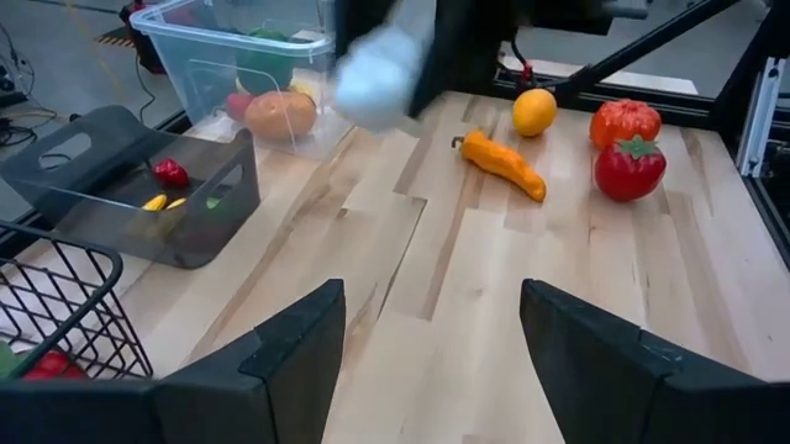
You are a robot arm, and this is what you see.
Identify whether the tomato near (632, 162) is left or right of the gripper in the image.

right

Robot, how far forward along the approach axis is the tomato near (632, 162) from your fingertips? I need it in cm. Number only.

32

